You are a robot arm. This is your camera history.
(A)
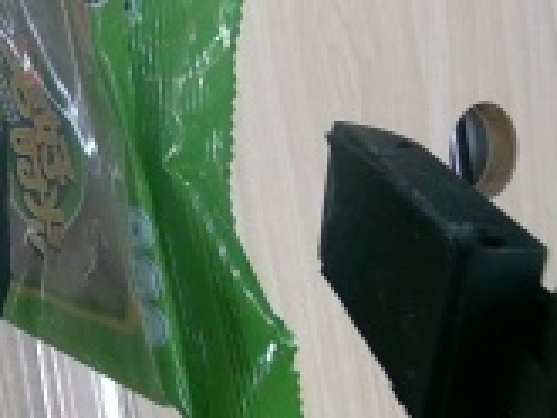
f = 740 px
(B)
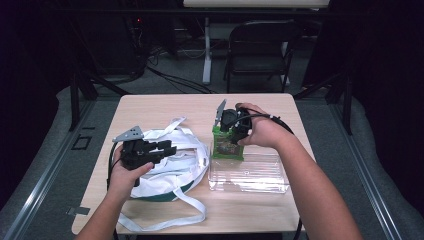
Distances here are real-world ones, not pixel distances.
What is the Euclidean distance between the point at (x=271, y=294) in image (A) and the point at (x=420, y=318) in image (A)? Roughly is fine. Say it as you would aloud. ten inches
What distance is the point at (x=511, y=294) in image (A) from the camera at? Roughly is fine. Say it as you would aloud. three inches
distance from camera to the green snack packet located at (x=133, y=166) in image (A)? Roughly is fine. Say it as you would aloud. five inches
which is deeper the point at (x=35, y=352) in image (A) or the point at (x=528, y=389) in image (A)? the point at (x=35, y=352) in image (A)
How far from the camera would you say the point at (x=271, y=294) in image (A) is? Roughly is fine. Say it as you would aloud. thirteen inches
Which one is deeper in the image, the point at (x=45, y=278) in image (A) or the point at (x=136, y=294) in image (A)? the point at (x=45, y=278) in image (A)
